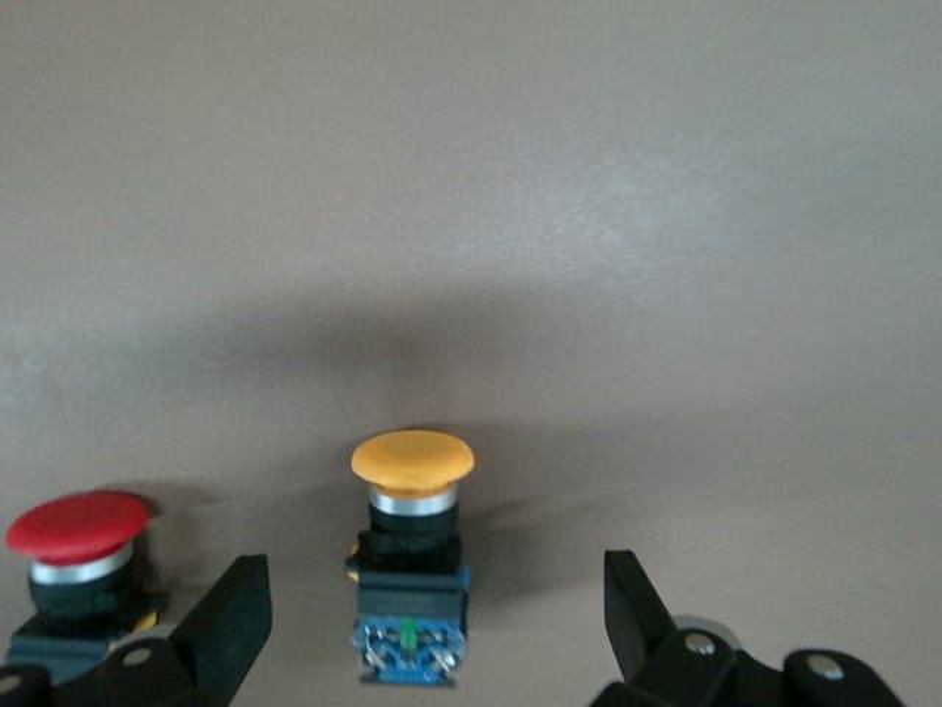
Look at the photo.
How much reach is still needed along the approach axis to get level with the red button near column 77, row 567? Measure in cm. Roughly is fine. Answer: 2
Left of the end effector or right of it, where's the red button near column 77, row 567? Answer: left
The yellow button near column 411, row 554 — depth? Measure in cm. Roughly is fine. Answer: 19
